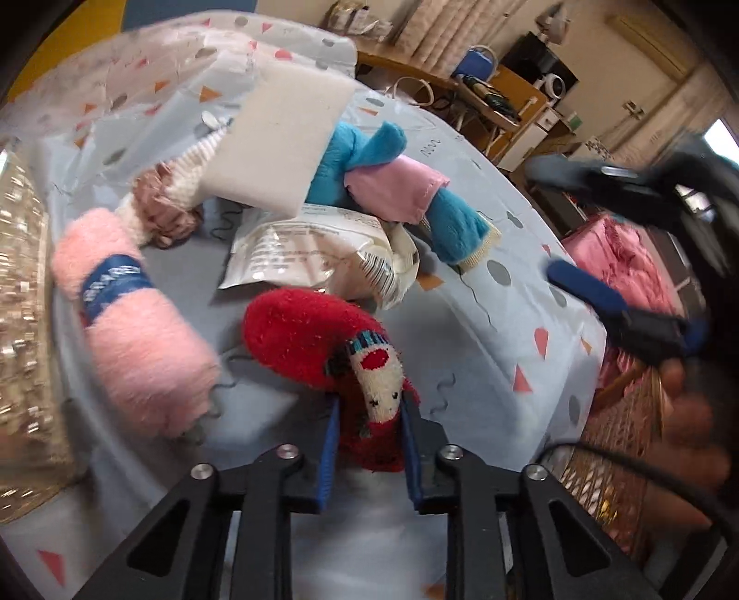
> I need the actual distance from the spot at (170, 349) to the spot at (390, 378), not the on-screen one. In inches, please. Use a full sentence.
The actual distance between the spot at (170, 349) and the spot at (390, 378) is close to 3.4 in.
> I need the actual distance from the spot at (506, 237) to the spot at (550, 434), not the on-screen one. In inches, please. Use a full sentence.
The actual distance between the spot at (506, 237) and the spot at (550, 434) is close to 8.8 in.
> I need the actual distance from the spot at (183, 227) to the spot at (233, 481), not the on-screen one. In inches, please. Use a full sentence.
The actual distance between the spot at (183, 227) and the spot at (233, 481) is close to 5.5 in.
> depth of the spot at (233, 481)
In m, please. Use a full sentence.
Seen from the camera, the spot at (233, 481) lies at a depth of 0.064 m.
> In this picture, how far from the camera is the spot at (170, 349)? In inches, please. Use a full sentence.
Measured from the camera, the spot at (170, 349) is 3.6 in away.
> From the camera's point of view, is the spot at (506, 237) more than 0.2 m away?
Yes
